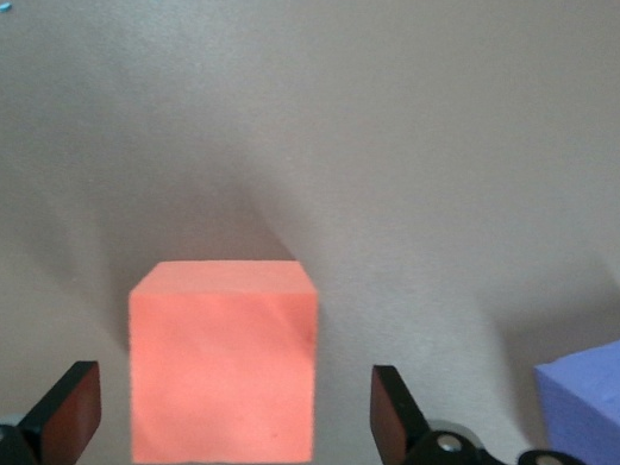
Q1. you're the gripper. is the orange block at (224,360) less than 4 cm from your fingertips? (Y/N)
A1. Y.

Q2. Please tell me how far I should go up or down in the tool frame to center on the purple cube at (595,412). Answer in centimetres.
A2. 1.8 cm down.

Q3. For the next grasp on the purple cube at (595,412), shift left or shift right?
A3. Right.

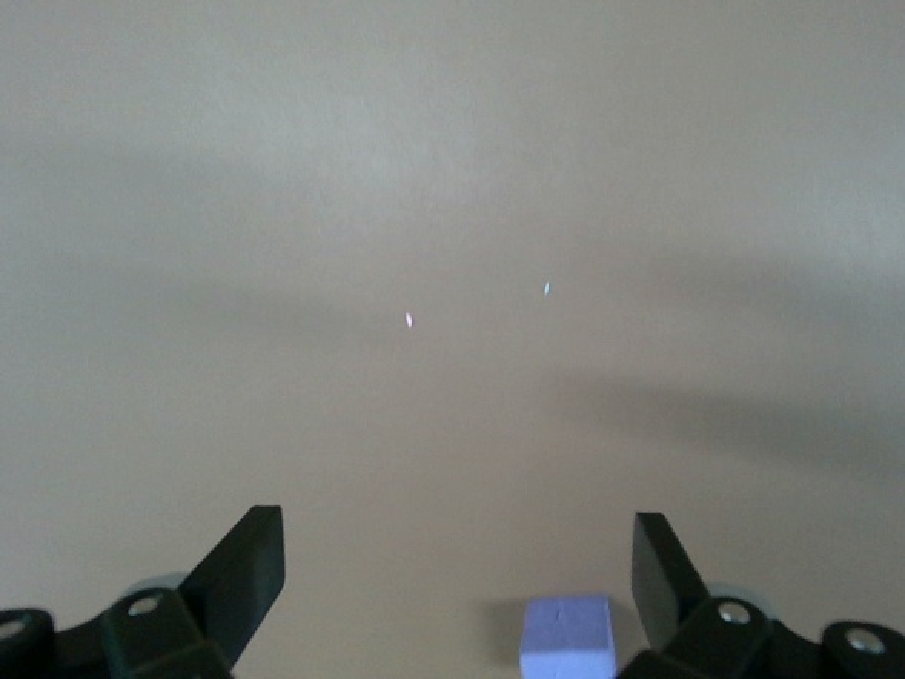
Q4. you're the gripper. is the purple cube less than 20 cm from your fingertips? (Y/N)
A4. N.

